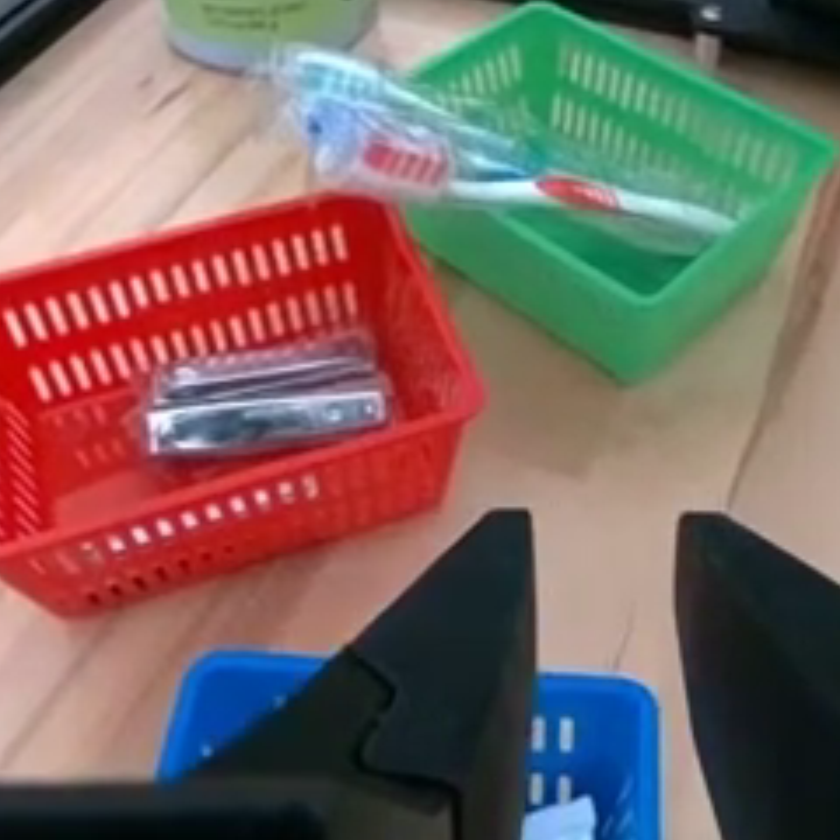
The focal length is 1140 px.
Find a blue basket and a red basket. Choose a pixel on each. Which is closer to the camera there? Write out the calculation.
Blue basket: at (593, 736), depth ≈ 27.4 cm
Red basket: at (96, 523), depth ≈ 30.5 cm
Comparison: 27.4 < 30.5
Closer to the camera: blue basket
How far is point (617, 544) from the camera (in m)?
0.361
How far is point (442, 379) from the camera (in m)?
0.350
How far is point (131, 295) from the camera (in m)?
0.384
